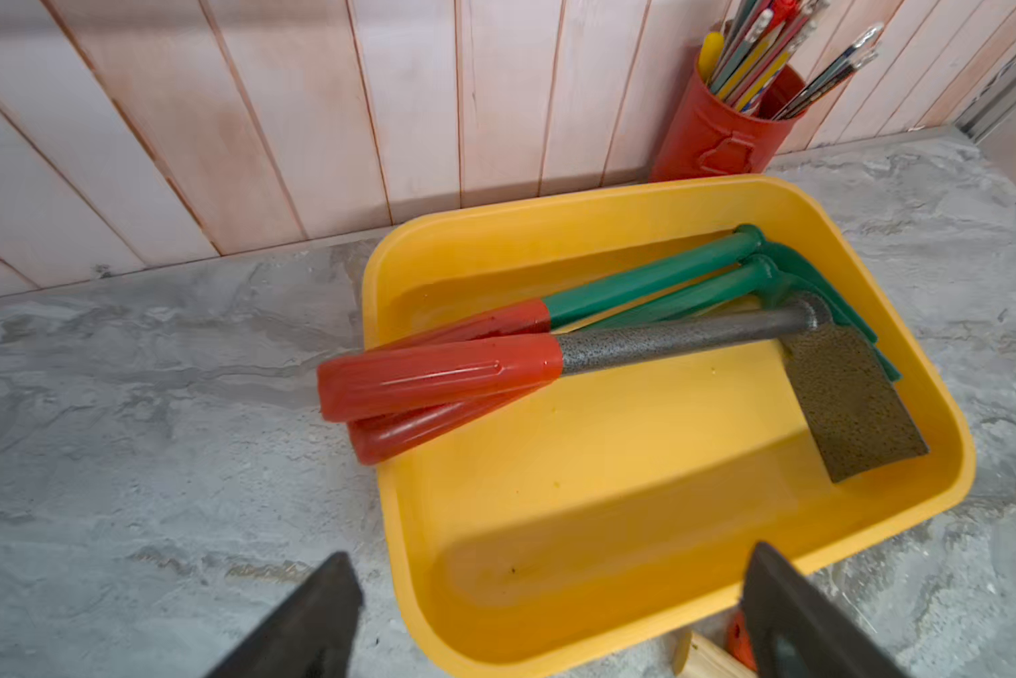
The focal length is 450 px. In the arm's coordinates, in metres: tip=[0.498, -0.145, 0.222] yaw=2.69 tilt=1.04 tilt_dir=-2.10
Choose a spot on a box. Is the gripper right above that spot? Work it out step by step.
Box: at (615, 512)
Where the gripper would land: (508, 599)
Offset right in the picture ≈ 0.068 m
Offset up in the picture ≈ 0.045 m
Picture right, in the arm's axes = (cos(yaw), sin(yaw)) = (cos(2.69), sin(2.69)) = (-0.900, 0.436)
Picture up, in the arm's axes = (-sin(yaw), cos(yaw)) = (-0.436, -0.900)
Move = offset right × picture right + offset up × picture up = 0.068 × (-0.900, 0.436) + 0.045 × (-0.436, -0.900) = (-0.081, -0.011) m
New position = tip + move = (0.498, -0.145) + (-0.081, -0.011) = (0.417, -0.156) m
Distance to move = √((-0.081)² + (-0.011)²) = 0.082 m
Lined up (within 0.02 m)? 0.082 ≥ 0.02, so no
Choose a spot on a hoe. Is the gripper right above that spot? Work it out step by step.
Hoe: at (670, 337)
Where the gripper would land: (508, 599)
Offset right in the picture ≈ 0.087 m
Offset up in the picture ≈ 0.122 m
Picture right, in the arm's axes = (cos(yaw), sin(yaw)) = (cos(2.69), sin(2.69)) = (-0.900, 0.436)
Picture up, in the arm's axes = (-sin(yaw), cos(yaw)) = (-0.436, -0.900)
Move = offset right × picture right + offset up × picture up = 0.087 × (-0.900, 0.436) + 0.122 × (-0.436, -0.900) = (-0.131, -0.072) m
New position = tip + move = (0.498, -0.145) + (-0.131, -0.072) = (0.367, -0.217) m
Distance to move = √((-0.131)² + (-0.072)²) = 0.149 m
Lined up (within 0.02 m)? 0.149 ≥ 0.02, so no
